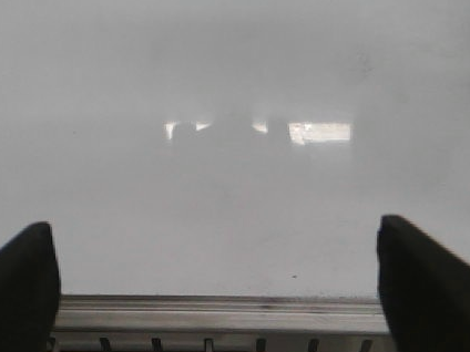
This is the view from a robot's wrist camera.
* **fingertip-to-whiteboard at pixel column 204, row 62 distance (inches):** 7.6
